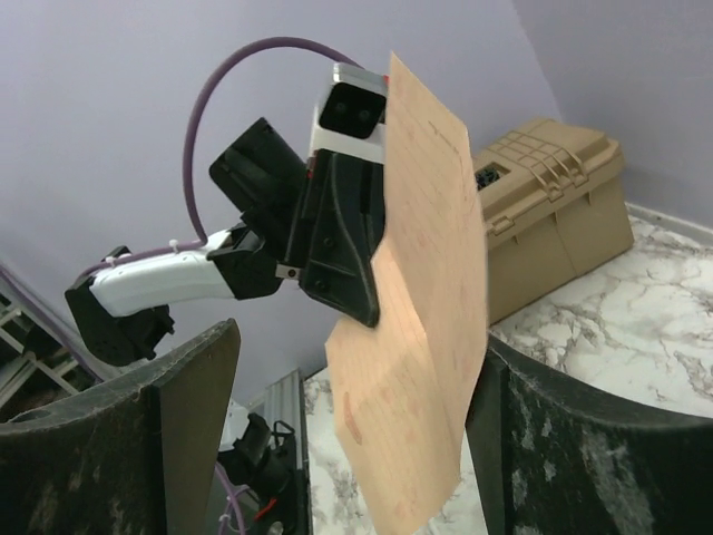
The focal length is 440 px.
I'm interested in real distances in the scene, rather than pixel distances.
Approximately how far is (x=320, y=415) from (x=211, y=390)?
0.746 m

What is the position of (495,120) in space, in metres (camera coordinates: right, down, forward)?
(0.263, -0.291, 0.847)

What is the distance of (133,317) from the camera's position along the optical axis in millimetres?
531

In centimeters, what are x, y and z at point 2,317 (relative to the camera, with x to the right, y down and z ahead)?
(-203.6, 26.5, 245.9)

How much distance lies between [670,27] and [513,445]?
2.116 feet

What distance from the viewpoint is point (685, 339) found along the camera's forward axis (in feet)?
1.766

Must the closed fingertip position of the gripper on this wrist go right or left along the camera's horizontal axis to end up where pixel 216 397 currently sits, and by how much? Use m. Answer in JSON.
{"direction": "left", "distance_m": 0.036}

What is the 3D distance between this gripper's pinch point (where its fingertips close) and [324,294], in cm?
14.8

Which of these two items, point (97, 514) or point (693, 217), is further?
point (693, 217)

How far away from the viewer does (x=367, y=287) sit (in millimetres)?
252

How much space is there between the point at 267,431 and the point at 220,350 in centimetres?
62.9

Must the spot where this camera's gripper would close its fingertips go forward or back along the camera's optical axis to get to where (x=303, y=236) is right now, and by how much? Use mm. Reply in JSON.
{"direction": "forward", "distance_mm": 169}

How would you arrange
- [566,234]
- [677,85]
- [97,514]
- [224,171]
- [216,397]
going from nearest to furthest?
1. [97,514]
2. [216,397]
3. [224,171]
4. [677,85]
5. [566,234]

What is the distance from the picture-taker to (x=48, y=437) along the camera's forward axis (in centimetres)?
6.0

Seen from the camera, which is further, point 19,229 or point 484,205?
point 19,229

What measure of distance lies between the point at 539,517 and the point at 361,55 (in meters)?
0.816

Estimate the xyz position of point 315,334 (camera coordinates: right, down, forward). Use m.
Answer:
(-0.098, 0.143, 0.975)

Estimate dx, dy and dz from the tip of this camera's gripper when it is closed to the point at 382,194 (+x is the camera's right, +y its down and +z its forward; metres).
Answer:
(0.022, -0.072, 0.153)

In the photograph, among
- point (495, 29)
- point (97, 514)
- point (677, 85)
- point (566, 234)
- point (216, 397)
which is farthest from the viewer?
point (495, 29)

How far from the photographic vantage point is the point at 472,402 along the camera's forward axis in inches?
4.78

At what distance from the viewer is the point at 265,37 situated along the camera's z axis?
73.6 cm

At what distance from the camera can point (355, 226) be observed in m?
0.281

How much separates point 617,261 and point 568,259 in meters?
0.086

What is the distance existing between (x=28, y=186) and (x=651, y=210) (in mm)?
1108

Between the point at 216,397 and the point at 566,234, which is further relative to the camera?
the point at 566,234

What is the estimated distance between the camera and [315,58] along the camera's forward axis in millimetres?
758

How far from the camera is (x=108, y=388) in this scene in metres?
0.090
